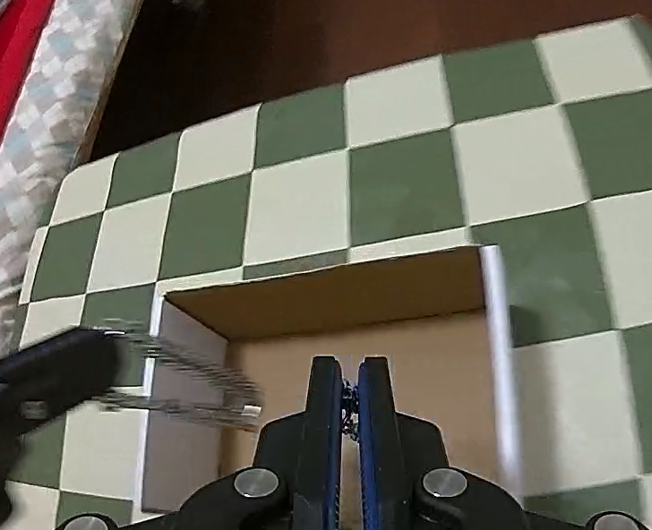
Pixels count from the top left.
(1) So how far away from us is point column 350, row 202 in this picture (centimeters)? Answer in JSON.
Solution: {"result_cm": 35.8}
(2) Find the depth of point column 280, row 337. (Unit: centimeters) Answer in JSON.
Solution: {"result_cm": 33.1}
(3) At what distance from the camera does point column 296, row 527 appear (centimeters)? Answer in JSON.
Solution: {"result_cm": 7.5}
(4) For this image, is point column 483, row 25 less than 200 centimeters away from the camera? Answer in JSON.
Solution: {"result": true}
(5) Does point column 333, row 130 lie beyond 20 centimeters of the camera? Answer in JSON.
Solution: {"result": true}
